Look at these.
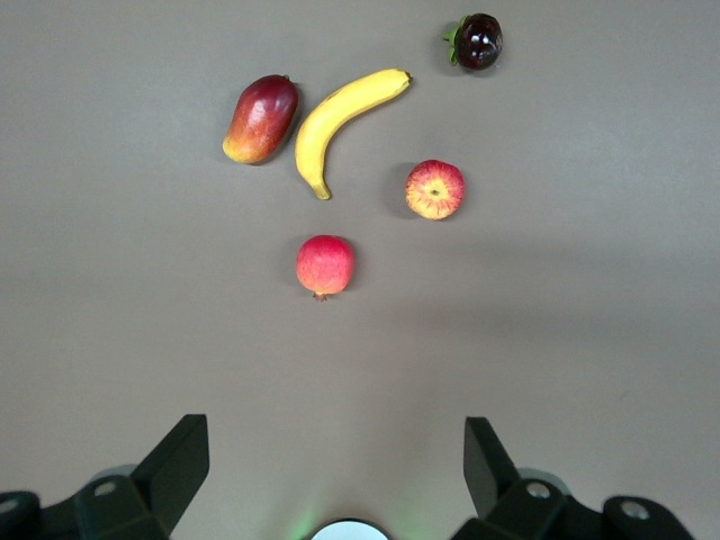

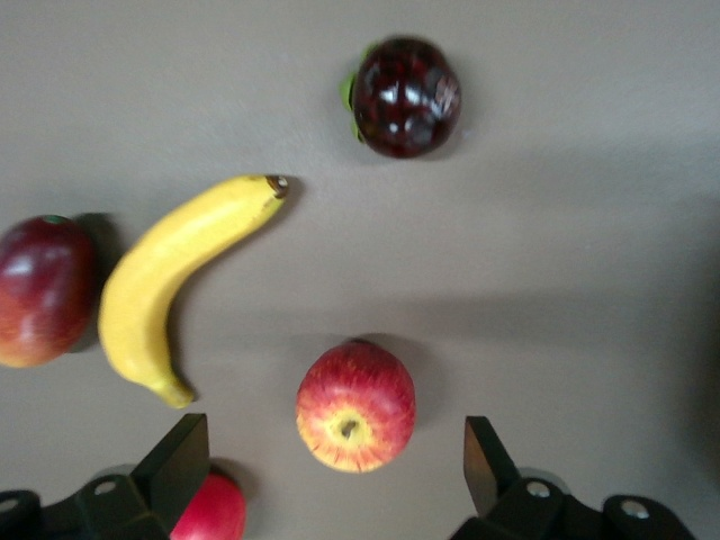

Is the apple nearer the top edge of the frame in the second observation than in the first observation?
no

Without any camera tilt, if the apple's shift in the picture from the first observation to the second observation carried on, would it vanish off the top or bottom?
bottom

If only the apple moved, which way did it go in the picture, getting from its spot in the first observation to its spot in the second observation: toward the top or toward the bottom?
toward the bottom

